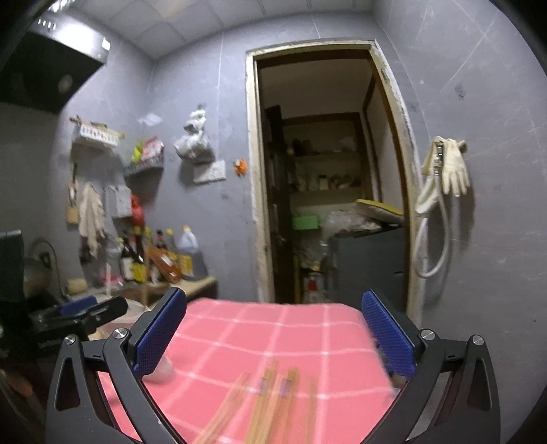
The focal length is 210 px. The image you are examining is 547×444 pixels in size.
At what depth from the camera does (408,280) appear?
837 mm

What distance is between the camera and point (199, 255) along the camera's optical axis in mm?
919

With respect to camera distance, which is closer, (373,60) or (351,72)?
(373,60)

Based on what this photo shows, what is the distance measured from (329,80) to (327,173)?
0.969m

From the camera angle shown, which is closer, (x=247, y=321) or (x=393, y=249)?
(x=247, y=321)

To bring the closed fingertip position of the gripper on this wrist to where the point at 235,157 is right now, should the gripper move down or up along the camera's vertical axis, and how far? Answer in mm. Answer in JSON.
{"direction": "up", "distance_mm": 365}

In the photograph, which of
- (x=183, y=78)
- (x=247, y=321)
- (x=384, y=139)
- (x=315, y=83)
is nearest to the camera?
(x=247, y=321)

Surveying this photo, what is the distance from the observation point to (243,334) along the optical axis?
0.414m

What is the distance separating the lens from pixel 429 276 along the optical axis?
28.49 inches

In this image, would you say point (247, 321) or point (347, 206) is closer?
point (247, 321)

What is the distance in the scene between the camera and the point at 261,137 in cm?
93.5

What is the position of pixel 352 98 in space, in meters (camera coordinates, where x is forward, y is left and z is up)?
(1.703, -0.817, 1.305)

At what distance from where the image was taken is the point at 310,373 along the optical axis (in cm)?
27.8

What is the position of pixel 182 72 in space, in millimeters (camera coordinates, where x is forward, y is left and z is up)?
(995, 578, 1006)

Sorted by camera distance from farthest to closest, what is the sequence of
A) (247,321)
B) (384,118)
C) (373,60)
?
(384,118)
(373,60)
(247,321)

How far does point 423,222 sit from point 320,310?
0.527 m

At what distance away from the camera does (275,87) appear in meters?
1.625

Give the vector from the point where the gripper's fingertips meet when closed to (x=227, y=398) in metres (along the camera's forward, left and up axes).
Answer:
(0.100, 0.066, -0.214)

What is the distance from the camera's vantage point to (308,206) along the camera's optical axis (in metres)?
2.170

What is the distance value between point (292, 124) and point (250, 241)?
171.1cm

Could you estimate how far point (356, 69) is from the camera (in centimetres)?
128.7

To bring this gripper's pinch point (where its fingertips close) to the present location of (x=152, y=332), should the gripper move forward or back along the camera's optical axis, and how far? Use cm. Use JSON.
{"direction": "back", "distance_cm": 5.7}

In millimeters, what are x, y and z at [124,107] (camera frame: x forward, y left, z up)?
(903, 909, 749)

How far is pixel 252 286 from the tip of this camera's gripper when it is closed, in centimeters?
84.5

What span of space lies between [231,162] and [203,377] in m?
0.868

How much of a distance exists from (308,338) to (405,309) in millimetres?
789

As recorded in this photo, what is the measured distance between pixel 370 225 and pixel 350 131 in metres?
1.293
